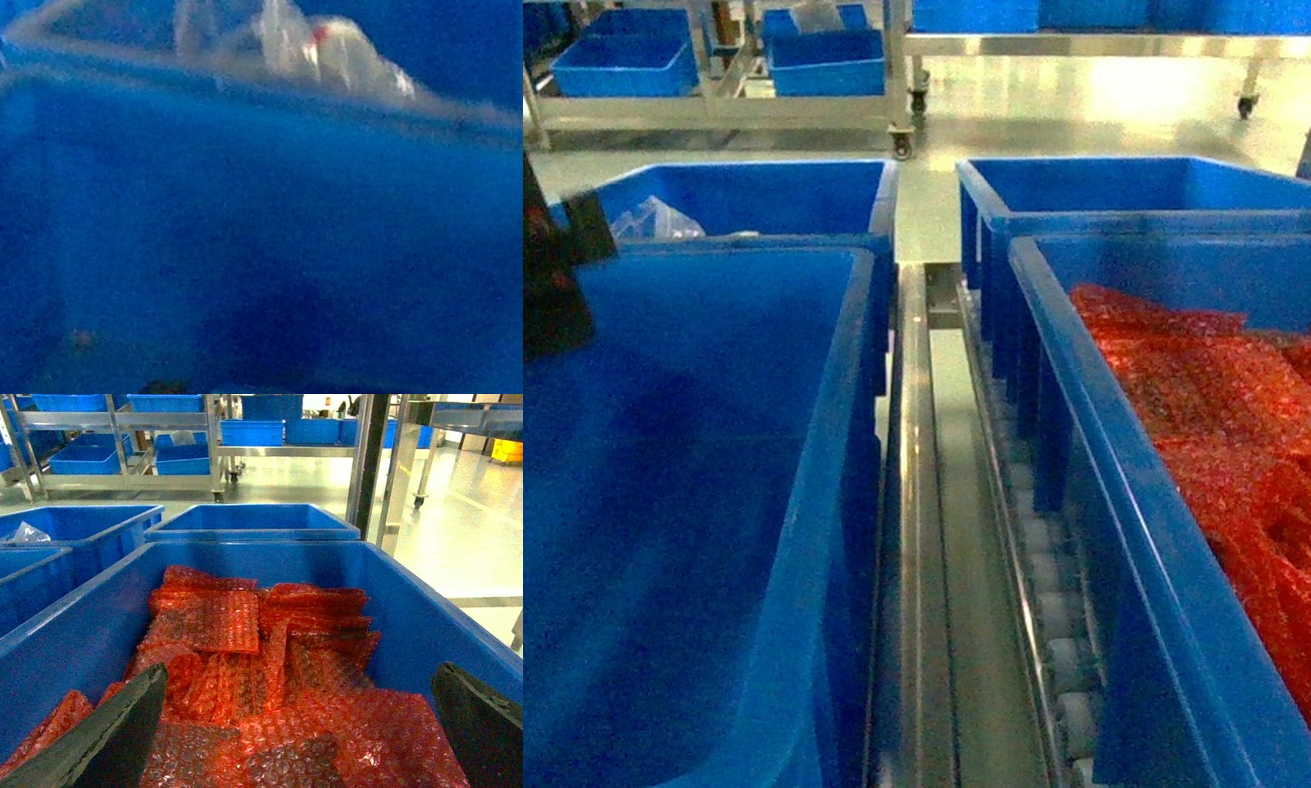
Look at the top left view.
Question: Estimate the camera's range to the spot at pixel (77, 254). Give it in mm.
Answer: About 405 mm from the camera.

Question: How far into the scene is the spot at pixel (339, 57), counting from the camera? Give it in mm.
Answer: Estimated at 670 mm.

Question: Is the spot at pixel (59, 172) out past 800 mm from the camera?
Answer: No.

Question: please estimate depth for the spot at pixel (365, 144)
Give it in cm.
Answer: It's 34.9 cm away.

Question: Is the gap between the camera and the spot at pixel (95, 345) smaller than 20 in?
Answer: Yes.

